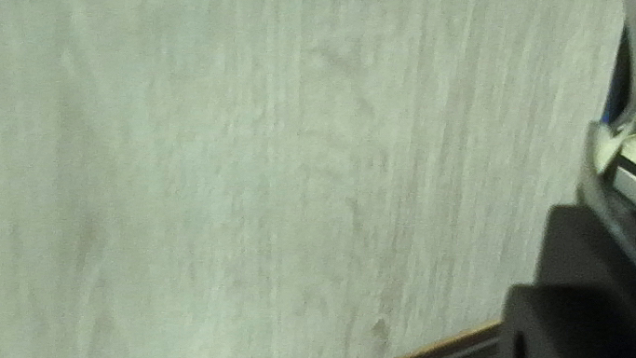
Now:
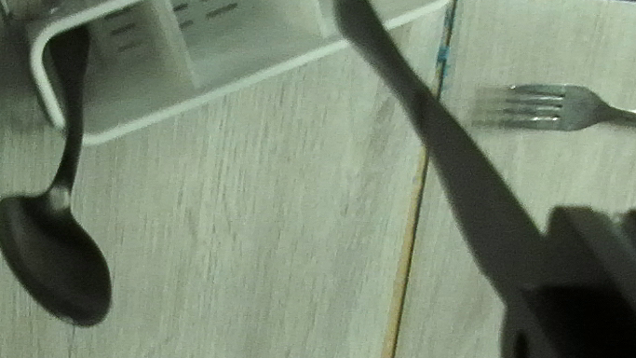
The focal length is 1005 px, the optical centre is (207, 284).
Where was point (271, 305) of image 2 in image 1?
out of view
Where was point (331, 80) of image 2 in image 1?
out of view
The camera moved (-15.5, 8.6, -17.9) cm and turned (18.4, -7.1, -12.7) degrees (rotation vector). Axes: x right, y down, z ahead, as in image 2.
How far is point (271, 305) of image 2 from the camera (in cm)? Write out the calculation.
In image 1: out of view, so can't triangulate
Depth ≈ 51.5 cm
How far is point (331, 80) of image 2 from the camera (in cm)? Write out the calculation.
In image 1: out of view, so can't triangulate
Depth ≈ 47.9 cm
